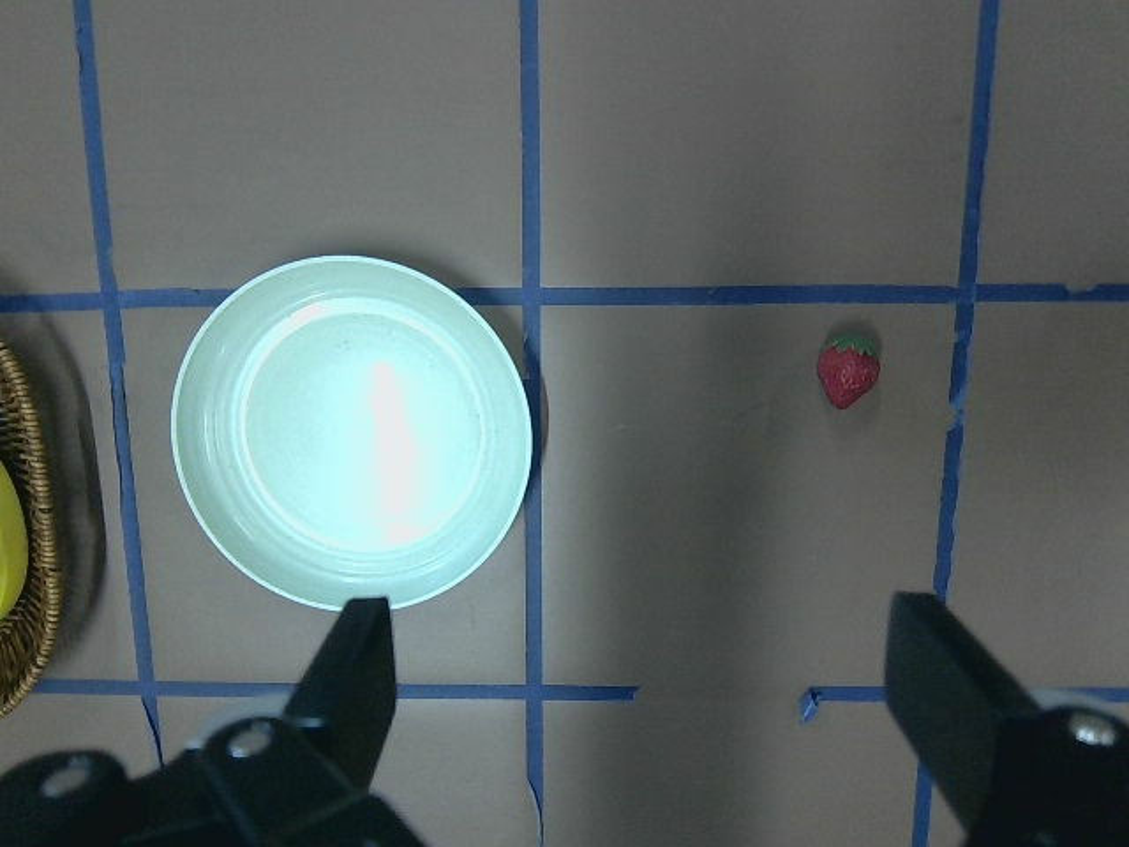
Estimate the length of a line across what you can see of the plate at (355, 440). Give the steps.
Actual span ≈ 19.7 cm
Edge pixels: (171, 432), (530, 432)
Span in the image = 530 - 171 = 359 px
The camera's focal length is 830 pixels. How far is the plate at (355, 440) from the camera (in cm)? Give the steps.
Distance = focal length * actual span / span in the image = 830 * 19.7 / 359 = 45.5 cm
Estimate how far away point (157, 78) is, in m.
0.44
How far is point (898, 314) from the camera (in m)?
0.46
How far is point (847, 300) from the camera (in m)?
0.46
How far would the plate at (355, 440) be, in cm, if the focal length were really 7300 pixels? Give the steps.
Distance = focal length * actual span / span in the image = 7300 * 19.7 / 359 = 400.6 cm
